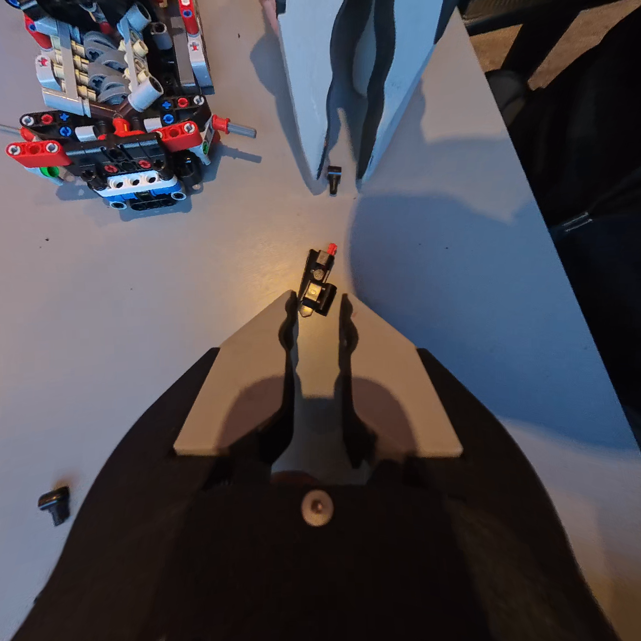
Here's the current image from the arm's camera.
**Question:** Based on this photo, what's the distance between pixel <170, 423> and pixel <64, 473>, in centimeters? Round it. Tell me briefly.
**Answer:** The distance is about 12 centimetres.

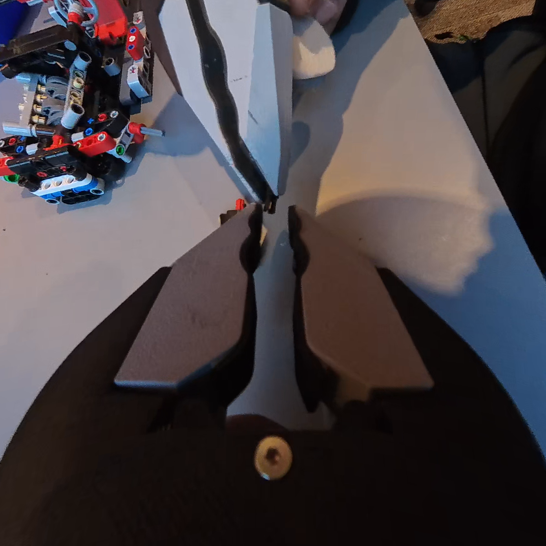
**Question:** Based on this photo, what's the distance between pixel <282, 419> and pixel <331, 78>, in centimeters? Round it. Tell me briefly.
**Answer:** The distance is about 19 centimetres.

